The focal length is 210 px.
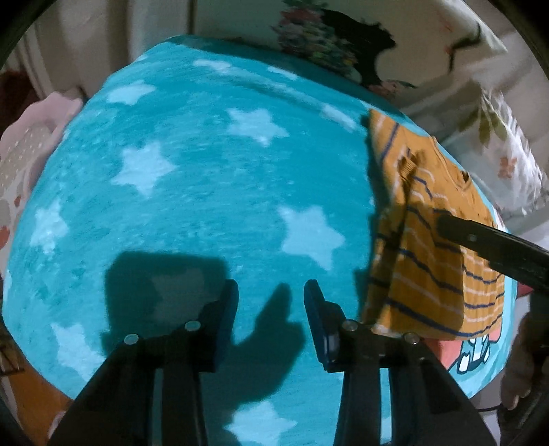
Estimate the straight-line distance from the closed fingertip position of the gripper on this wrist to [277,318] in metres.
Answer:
0.029

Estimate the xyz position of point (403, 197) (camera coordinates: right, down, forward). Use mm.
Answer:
(122, -29, 167)

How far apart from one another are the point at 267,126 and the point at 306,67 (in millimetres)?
153

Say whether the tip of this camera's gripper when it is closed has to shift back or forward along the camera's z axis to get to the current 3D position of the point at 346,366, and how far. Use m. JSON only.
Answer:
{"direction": "back", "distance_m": 0.072}

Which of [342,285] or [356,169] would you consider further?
[356,169]

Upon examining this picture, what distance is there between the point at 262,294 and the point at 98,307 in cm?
12.3

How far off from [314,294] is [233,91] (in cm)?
21.1

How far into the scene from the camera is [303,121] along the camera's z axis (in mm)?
199

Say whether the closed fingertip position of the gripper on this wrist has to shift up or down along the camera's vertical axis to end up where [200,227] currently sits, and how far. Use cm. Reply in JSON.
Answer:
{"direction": "up", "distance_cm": 3.6}

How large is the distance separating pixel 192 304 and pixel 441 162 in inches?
15.37

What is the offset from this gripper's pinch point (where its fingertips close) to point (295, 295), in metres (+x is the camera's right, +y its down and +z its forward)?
(0.017, 0.013, 0.016)

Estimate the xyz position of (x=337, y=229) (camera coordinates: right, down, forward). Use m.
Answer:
(0.056, 0.000, 0.172)

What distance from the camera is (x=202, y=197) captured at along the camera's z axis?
0.150m

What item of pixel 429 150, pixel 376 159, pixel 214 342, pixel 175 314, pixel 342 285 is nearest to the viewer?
pixel 214 342

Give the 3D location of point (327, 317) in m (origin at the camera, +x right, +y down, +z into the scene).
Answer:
(0.023, 0.036, 0.079)

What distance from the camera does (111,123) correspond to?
0.142 m

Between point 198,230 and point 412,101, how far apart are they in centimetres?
44.2

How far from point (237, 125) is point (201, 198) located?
82 mm

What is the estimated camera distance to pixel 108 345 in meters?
0.099

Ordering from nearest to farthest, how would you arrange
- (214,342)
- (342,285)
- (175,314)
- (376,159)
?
(214,342), (175,314), (342,285), (376,159)

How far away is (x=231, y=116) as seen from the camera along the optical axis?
0.178m

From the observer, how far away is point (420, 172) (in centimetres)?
17.2

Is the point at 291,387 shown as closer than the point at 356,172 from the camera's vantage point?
Yes

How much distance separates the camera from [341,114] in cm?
21.0

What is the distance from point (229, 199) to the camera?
0.155m

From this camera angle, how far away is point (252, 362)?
0.124m

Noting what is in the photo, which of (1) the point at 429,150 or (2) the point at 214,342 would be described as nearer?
(2) the point at 214,342
